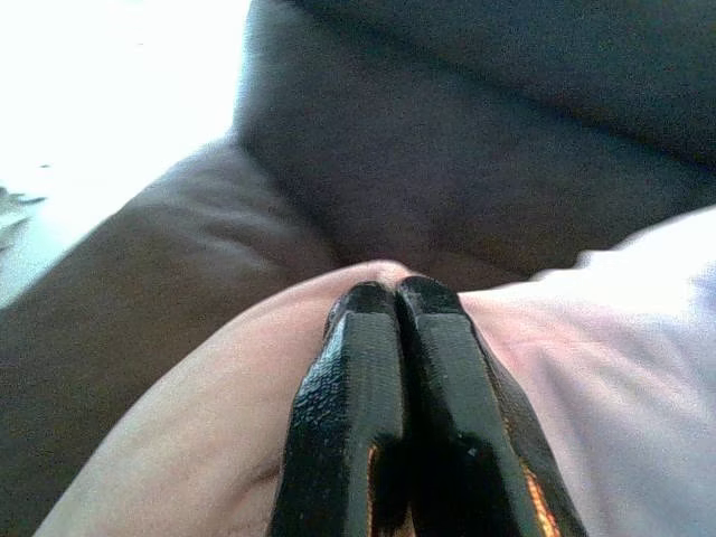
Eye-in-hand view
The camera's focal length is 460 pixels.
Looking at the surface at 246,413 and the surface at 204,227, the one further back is the surface at 204,227.
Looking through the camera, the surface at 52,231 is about eight hundred sixteen millimetres away.
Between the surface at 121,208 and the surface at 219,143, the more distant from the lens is the surface at 219,143.
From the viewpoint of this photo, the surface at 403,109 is five hundred ten millimetres away.
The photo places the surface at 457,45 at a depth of four hundred eighty-eight millimetres.
